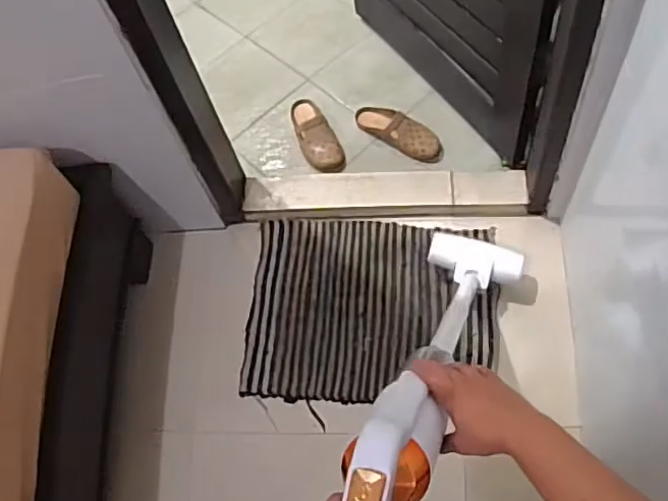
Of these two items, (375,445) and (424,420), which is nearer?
(375,445)

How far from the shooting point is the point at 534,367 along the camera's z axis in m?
1.238

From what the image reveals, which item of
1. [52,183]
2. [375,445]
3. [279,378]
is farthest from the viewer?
[279,378]

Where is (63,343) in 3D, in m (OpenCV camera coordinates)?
(-0.504, 0.165, 1.078)

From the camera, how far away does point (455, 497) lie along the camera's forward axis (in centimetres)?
119.4

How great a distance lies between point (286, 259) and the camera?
58.45 inches

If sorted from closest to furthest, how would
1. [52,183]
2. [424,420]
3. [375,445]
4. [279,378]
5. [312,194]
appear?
[375,445], [424,420], [52,183], [279,378], [312,194]

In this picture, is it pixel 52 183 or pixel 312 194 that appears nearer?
pixel 52 183

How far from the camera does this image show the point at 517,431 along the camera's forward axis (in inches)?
19.07

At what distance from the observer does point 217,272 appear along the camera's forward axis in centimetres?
146.6

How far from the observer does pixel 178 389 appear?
1345 millimetres

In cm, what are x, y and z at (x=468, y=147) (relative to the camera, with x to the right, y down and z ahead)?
(33.8, -26.2, 154.5)

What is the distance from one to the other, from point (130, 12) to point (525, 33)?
0.728m

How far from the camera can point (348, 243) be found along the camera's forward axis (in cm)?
148.1

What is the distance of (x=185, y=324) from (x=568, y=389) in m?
0.860

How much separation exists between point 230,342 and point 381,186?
20.13 inches

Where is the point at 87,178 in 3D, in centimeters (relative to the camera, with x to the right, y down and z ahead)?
(-50.6, -15.3, 121.3)

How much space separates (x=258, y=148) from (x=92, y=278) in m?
0.596

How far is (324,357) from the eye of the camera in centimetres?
138.7

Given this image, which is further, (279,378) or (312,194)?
(312,194)

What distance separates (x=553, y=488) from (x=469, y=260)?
0.913 meters

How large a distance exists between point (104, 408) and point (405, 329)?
686 mm

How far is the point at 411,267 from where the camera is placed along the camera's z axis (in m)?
1.427
